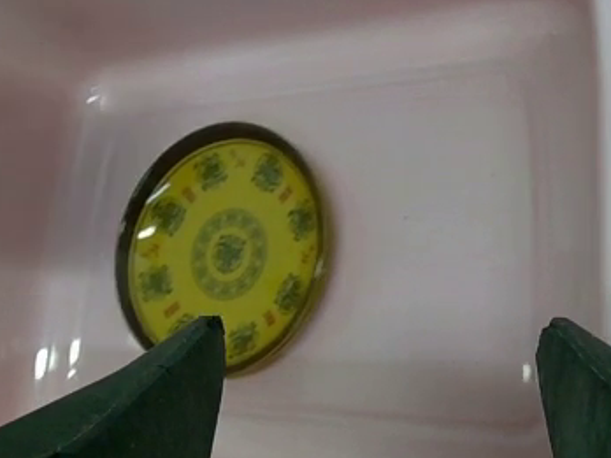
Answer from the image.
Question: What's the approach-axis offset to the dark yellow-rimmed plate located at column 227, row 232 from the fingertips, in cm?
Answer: 19.4

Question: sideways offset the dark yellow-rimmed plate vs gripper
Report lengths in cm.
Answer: left by 9.6

